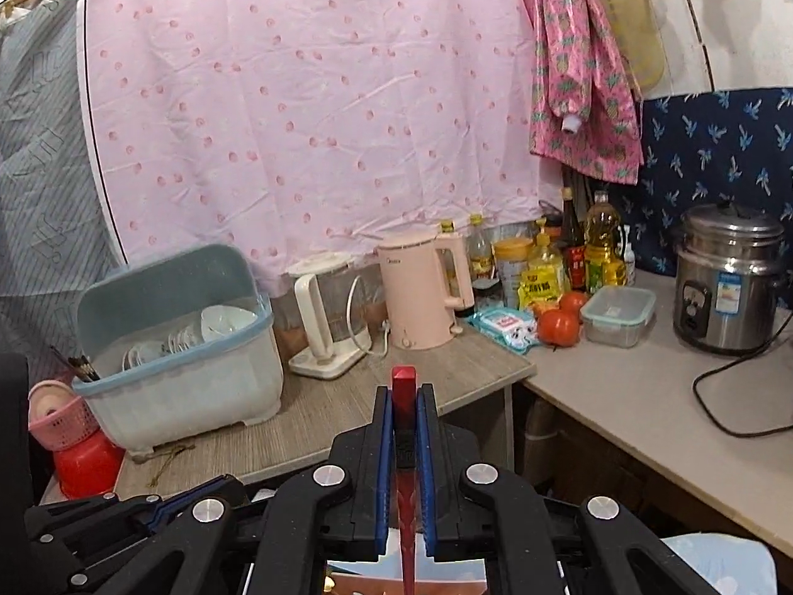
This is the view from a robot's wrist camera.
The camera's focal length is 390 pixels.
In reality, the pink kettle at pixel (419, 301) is 18.0 cm wide.
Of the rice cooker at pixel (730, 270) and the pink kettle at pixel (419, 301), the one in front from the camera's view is the rice cooker.
